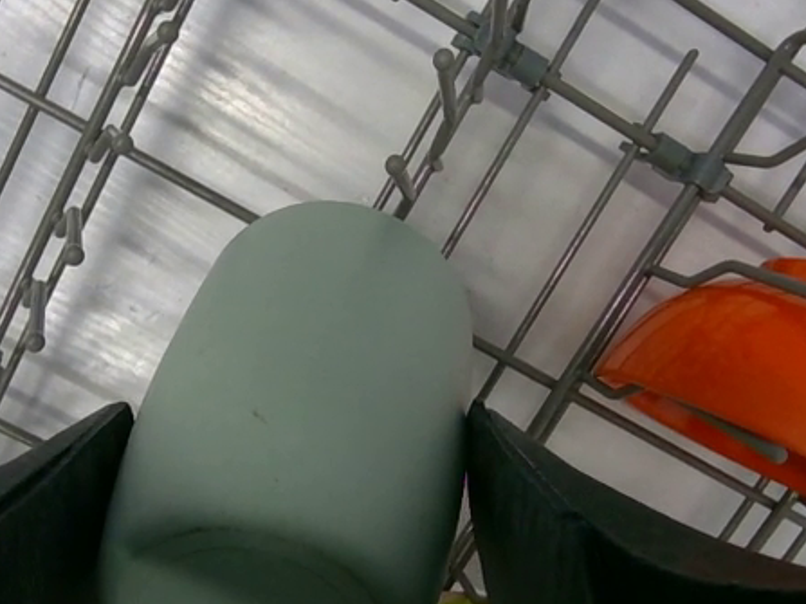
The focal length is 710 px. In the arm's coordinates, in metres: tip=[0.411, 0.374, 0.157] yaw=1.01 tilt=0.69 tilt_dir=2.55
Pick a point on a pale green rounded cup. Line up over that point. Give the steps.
Pale green rounded cup: pixel (285, 502)
Where the gripper would land: (296, 422)
Gap right in the image ~ -0.002 m
Gap up in the image ~ 0.003 m
Image right, in the arm's axes = (cos(yaw), sin(yaw)) = (cos(1.01), sin(1.01)) = (0.532, 0.847)
Image up, in the arm's axes = (-sin(yaw), cos(yaw)) = (-0.847, 0.532)
Move = gap right * image right + gap up * image up = -0.002 * (0.532, 0.847) + 0.003 * (-0.847, 0.532) = (-0.004, 0.000) m
Target = tip + move = (0.411, 0.374) + (-0.004, 0.000) = (0.407, 0.374) m
Distance to move = sqrt((-0.004)**2 + 0.000**2) = 0.004 m
Lined up before moving (within 0.02 m)? 0.004 < 0.02, so yes
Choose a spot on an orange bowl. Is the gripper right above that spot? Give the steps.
Orange bowl: pixel (779, 365)
Where the gripper would land: (296, 422)
Gap right in the image ~ 0.131 m
Gap up in the image ~ 0.002 m
Image right, in the arm's axes = (cos(yaw), sin(yaw)) = (cos(1.01), sin(1.01)) = (0.532, 0.847)
Image up, in the arm's axes = (-sin(yaw), cos(yaw)) = (-0.847, 0.532)
Move = gap right * image right + gap up * image up = 0.131 * (0.532, 0.847) + 0.002 * (-0.847, 0.532) = (0.068, 0.112) m
Target = tip + move = (0.411, 0.374) + (0.068, 0.112) = (0.479, 0.486) m
Distance to move = sqrt(0.068**2 + 0.112**2) = 0.131 m
Lined up (within 0.02 m)? 0.131 >= 0.02, so no
